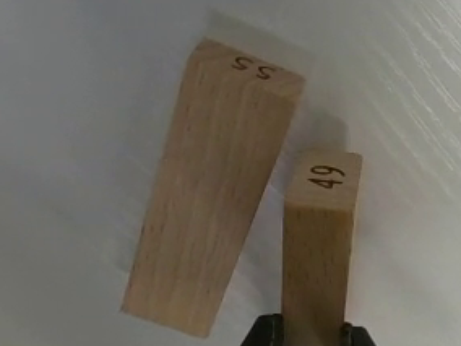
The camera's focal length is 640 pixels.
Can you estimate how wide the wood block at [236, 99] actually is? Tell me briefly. The real-world width of the wood block at [236, 99] is close to 2.4cm.
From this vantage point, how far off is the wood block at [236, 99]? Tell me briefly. The z-distance from the camera to the wood block at [236, 99] is 13.4cm.
